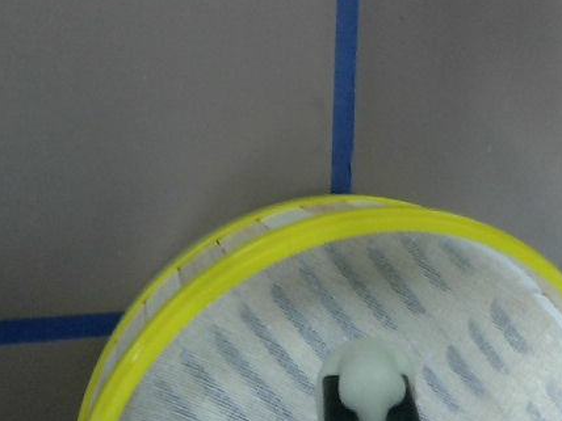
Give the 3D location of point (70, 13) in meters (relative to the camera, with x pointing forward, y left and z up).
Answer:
(0.236, 0.081, 0.076)

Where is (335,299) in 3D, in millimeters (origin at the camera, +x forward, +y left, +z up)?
(207, -19, -30)

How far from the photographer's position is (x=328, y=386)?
0.15 m

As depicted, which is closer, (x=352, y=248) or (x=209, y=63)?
(x=352, y=248)

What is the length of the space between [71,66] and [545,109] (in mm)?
211

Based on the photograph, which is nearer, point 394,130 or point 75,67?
point 75,67

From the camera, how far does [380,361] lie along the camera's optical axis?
0.496ft

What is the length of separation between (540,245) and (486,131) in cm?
6.4

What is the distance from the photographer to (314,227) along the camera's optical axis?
0.18m

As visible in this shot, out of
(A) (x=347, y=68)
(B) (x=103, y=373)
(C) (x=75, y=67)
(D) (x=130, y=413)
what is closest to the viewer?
(D) (x=130, y=413)

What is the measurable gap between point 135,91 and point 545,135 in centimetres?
18.8

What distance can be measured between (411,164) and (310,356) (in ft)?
0.35

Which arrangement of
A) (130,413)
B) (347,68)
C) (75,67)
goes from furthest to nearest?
(347,68) → (75,67) → (130,413)

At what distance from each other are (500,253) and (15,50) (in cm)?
19.4

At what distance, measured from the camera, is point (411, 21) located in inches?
10.35

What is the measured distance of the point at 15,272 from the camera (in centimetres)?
24.5

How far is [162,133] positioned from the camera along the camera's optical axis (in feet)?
0.82

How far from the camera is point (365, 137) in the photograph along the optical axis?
26.5cm

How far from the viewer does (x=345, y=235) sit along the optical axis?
0.18m

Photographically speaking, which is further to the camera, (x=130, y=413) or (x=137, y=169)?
(x=137, y=169)

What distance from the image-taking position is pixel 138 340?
175 mm

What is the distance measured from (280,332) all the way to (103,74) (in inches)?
4.85

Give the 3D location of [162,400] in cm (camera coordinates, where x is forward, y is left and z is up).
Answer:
(19.1, 3.6, -5.8)
